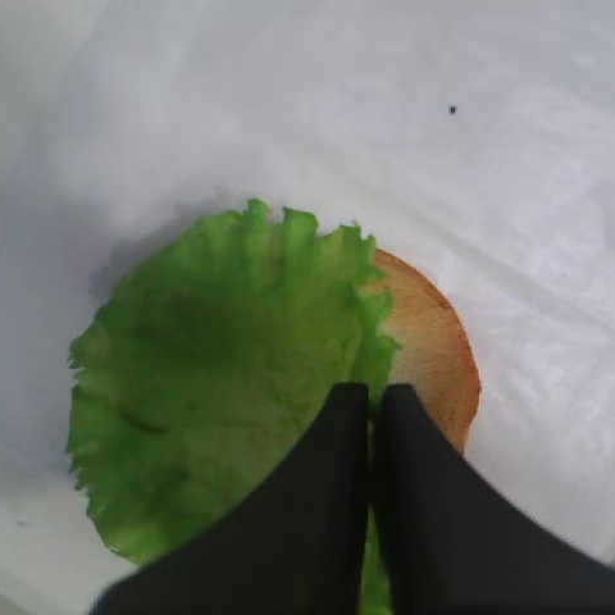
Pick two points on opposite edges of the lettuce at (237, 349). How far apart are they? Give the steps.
True size ≈ 9.7 cm
Edge pixels: (72, 467), (374, 253)
Apparent size = √((374 − 72)² + (467 − 253)²) = 370 px
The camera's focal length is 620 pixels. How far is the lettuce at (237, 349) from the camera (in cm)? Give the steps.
Depth = focal length × true size ÷ apparent size = 620 × 9.7 ÷ 370 = 16.3 cm
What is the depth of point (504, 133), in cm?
17.5
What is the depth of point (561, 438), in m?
0.180
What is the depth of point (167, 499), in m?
0.160
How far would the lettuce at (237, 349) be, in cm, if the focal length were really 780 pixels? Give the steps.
Depth = focal length × true size ÷ apparent size = 780 × 9.7 ÷ 370 = 20.4 cm
